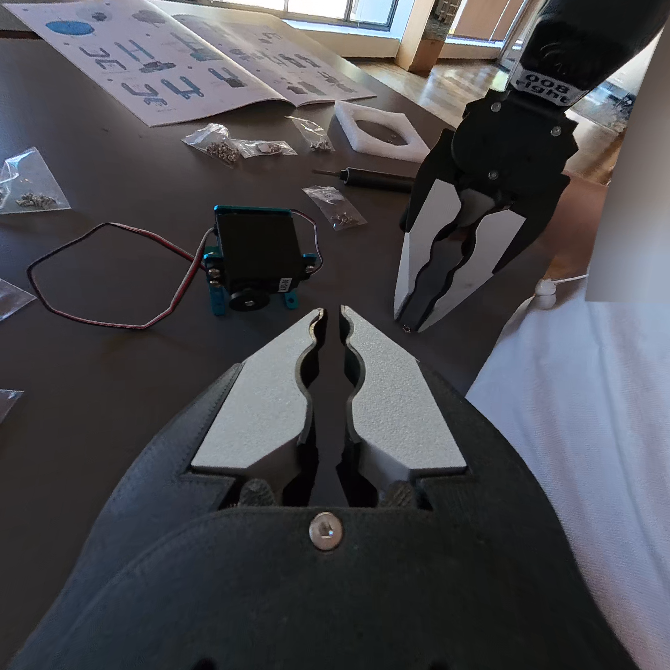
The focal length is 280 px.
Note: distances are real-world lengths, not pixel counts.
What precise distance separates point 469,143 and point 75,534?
0.968 ft

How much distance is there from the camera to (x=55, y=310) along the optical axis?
0.15 meters

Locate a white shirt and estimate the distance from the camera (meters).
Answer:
(580, 435), 0.134 meters

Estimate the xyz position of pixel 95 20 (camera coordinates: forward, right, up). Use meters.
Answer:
(0.357, -0.304, 0.400)

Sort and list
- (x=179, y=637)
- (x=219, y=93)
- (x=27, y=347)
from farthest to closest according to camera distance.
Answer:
(x=219, y=93), (x=27, y=347), (x=179, y=637)

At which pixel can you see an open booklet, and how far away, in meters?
[181,61], 0.352 meters

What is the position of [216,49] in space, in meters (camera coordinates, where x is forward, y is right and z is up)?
(0.406, -0.171, 0.413)

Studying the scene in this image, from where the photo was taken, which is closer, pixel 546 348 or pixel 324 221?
pixel 546 348

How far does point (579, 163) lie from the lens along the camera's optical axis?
12.370 feet

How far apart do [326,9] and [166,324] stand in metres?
5.62

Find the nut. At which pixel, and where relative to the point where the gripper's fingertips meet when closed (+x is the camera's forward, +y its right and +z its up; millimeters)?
[406,328], offset (69, 57, -10)

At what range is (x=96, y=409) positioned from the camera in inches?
5.48

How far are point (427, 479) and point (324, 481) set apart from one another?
0.10 m

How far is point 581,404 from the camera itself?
139 millimetres

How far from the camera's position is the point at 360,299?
227 millimetres

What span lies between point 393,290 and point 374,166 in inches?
8.36

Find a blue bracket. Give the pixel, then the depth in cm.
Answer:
[218,299], 18.6 cm

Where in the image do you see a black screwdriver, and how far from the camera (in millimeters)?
[377, 179], 316 millimeters

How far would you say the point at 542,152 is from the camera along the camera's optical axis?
181 mm

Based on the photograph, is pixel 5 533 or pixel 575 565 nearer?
pixel 575 565

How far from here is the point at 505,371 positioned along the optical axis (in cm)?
18.9

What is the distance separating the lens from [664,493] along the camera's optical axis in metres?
0.11
